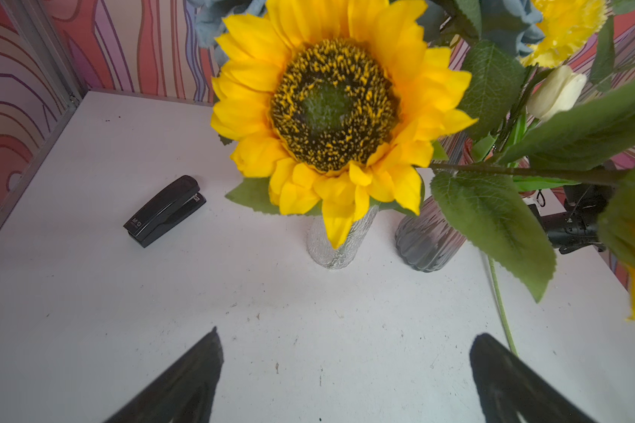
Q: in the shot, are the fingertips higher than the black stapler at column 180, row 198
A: No.
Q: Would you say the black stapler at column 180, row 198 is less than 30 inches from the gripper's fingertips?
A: Yes.
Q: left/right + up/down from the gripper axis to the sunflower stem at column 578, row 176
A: You'd move 12.0 centimeters right and 4.1 centimeters up.
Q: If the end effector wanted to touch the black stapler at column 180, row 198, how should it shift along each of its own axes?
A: You'd move 23.1 centimeters left, 6.8 centimeters down and 25.9 centimeters forward.
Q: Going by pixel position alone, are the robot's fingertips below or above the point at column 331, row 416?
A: The robot's fingertips appear above the point at column 331, row 416 in the image.
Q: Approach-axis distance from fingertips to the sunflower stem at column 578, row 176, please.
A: Approximately 5.9 centimeters.
